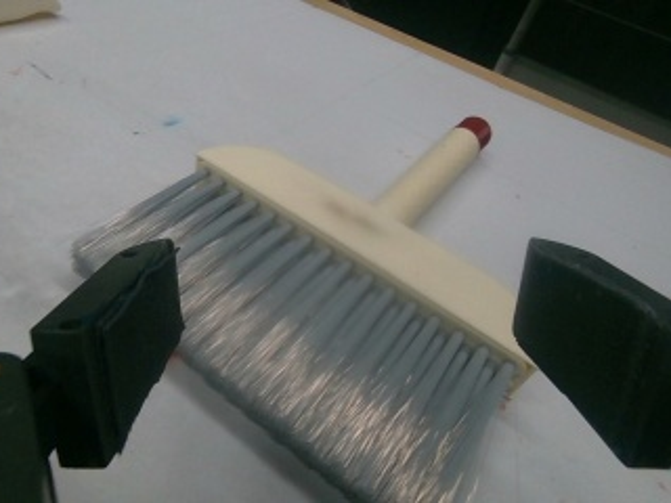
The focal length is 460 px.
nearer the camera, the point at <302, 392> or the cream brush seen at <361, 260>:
point at <302, 392>
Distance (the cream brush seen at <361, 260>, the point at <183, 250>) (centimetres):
7
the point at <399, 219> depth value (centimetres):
22
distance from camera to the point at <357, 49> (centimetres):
40
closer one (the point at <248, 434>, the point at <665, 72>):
point at <248, 434>
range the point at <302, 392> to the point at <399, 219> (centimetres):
11
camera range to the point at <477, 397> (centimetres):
15
